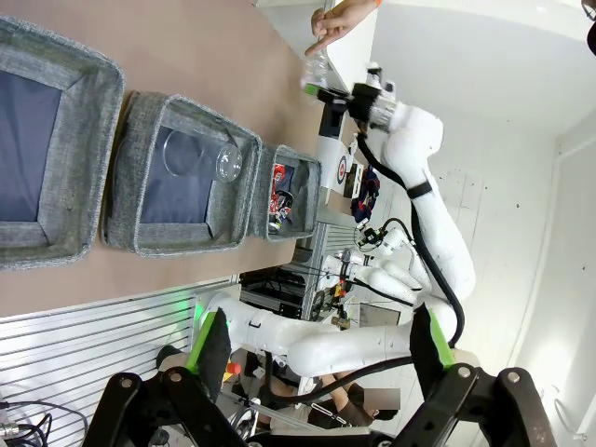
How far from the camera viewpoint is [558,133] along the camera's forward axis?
105.10 inches

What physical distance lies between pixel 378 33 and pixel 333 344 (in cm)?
222.6

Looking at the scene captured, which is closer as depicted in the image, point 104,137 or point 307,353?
point 104,137

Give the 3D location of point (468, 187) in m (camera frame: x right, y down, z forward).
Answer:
(1.716, -0.425, 3.158)

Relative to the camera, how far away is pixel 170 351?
31.97 inches

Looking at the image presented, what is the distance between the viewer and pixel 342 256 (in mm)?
2221

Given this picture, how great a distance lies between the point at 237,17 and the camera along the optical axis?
1.886 ft

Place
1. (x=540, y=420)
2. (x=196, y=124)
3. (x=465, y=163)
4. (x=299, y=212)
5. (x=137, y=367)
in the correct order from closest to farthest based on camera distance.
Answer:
(x=540, y=420) → (x=196, y=124) → (x=137, y=367) → (x=299, y=212) → (x=465, y=163)

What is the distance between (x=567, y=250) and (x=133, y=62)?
128.30 inches

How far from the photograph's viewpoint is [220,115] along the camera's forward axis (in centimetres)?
49.5

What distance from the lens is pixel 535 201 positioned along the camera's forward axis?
2.86 meters

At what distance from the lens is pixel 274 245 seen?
0.98 meters

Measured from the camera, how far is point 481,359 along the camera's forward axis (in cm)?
300.5

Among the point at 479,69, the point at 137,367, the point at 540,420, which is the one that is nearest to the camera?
the point at 540,420

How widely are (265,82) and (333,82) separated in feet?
2.16

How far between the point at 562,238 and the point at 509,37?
189.5cm

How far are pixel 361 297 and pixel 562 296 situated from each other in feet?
5.96

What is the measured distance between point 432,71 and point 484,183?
130.8 centimetres

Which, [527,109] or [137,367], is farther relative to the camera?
[527,109]

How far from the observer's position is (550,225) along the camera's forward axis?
2.74m

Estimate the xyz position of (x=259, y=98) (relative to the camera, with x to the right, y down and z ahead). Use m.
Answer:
(-0.096, -0.301, 0.733)

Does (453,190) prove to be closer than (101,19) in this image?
No

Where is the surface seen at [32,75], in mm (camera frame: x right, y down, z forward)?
(-300, -171, 260)
